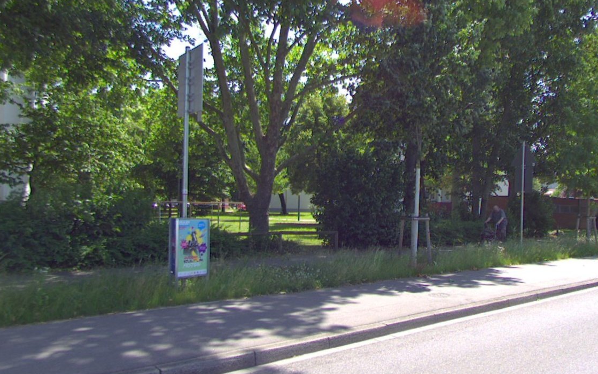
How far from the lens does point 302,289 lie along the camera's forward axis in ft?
29.1

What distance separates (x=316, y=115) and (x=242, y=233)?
27.4 meters

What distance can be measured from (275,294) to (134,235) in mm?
4781

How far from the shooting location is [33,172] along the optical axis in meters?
25.1

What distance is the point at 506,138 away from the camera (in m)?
21.8

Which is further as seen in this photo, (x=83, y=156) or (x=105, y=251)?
(x=83, y=156)

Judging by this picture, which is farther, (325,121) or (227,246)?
(325,121)

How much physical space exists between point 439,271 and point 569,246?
6.98 m

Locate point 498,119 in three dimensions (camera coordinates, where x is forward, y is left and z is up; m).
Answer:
(23.22, -8.73, 2.81)

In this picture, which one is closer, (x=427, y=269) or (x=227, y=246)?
(x=427, y=269)

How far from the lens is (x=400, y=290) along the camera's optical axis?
8923 mm

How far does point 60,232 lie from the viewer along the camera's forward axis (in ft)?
35.3

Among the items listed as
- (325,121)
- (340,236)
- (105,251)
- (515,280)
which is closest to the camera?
(515,280)

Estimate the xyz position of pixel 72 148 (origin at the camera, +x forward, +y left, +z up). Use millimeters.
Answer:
(27074, 11437, 1830)

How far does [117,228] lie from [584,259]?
493 inches

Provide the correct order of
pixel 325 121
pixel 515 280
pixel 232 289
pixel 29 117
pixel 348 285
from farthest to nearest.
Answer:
pixel 325 121
pixel 29 117
pixel 515 280
pixel 348 285
pixel 232 289

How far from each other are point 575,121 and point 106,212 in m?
16.6

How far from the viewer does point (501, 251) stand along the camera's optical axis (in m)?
13.7

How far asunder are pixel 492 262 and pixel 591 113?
9.56 metres

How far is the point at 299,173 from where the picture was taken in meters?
40.0

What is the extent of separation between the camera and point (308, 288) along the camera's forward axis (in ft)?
29.6

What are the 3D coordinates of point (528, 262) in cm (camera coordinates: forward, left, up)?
(1394, -609, -192)

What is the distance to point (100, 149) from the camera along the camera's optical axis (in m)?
30.5
